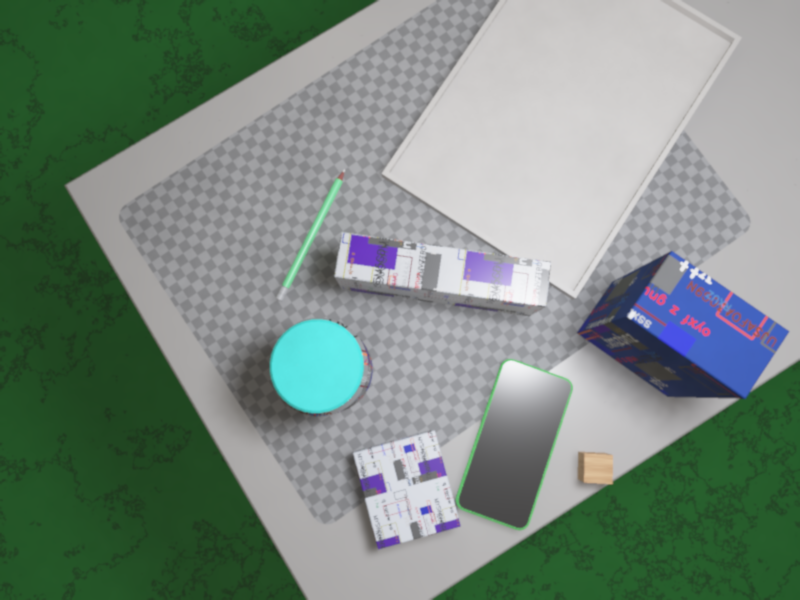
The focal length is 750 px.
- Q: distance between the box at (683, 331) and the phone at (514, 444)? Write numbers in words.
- Two hundred one millimetres.
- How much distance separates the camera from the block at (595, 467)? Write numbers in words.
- Six hundred fifty-four millimetres.
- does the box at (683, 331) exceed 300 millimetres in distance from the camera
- Yes.
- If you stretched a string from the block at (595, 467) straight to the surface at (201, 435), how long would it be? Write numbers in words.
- Nine hundred eighty-nine millimetres.
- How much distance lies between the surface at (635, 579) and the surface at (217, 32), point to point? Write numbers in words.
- One thousand three hundred seventy-six millimetres.
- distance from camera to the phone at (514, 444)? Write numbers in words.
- Six hundred seventy-two millimetres.
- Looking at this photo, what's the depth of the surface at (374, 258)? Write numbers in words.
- Six hundred nineteen millimetres.
